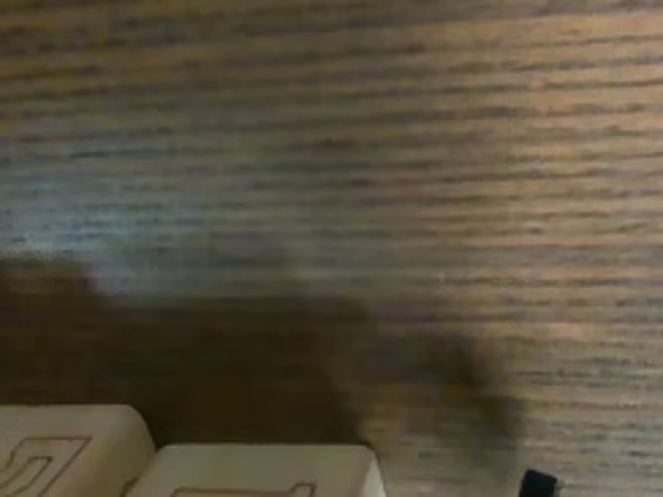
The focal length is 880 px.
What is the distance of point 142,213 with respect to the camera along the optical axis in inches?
4.07

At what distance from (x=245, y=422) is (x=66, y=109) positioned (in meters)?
0.04

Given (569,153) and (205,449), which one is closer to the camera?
(569,153)

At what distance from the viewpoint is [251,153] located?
0.315ft

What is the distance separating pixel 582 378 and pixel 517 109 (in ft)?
0.10

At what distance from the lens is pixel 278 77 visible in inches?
3.59

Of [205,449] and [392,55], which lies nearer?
[392,55]

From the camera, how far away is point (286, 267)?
0.10m

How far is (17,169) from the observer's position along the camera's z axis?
0.11 m

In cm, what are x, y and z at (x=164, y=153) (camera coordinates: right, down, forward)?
(-1.8, -1.0, 9.9)

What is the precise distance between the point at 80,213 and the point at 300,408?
0.115 feet

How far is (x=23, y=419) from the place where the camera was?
0.386 ft

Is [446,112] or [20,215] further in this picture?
[20,215]

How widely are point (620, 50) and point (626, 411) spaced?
0.04 meters

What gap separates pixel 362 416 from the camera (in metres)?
0.11

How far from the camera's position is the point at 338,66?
8.9 centimetres

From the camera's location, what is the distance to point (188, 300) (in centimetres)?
10.7

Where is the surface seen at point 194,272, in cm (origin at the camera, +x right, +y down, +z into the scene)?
(-1.6, 0.3, 10.5)

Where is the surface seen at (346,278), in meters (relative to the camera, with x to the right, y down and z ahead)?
(0.002, 0.003, 0.099)

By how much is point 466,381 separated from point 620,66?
0.04 m
